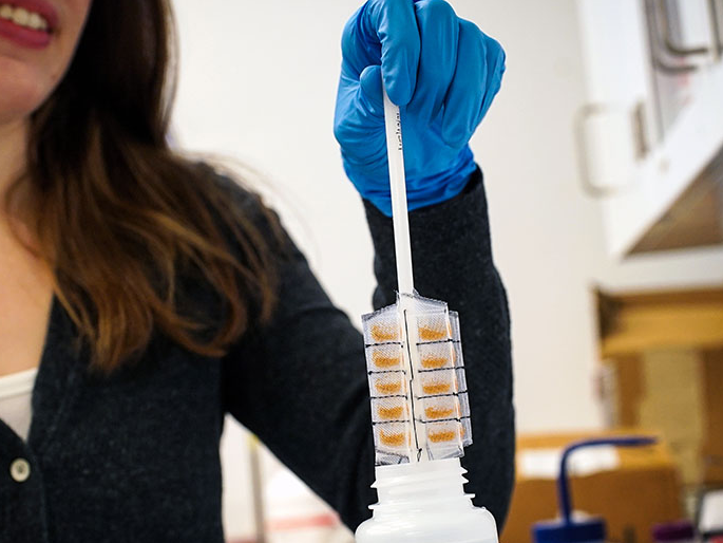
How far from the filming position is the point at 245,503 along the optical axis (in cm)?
294

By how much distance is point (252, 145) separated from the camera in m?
2.42

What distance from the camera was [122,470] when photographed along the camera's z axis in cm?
91

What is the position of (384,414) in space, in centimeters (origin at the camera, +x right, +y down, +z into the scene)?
(1, 6, 46)

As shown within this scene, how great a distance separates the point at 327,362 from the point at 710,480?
6.15 feet

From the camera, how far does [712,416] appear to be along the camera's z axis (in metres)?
2.62

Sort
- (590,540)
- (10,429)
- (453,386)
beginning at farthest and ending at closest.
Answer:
(590,540)
(10,429)
(453,386)

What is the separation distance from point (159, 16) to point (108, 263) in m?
0.31

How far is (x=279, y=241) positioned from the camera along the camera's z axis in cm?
105

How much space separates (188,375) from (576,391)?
7.16 ft

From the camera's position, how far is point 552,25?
2140mm

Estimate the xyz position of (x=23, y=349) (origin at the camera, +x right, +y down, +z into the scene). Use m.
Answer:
(-0.30, 0.07, 0.95)

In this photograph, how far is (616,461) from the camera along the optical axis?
7.40ft

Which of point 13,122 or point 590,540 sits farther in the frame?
point 590,540

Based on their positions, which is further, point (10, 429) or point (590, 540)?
point (590, 540)

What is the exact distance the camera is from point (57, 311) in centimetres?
97

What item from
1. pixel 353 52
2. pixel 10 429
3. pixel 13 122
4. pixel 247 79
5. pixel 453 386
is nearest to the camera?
pixel 453 386

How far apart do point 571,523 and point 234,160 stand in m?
0.55

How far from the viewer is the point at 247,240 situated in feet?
3.40

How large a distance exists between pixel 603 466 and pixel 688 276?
1.02m

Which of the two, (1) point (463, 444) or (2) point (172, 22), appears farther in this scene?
(2) point (172, 22)

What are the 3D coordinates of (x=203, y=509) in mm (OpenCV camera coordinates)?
(-138, 207, 950)

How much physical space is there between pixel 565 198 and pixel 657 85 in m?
1.22
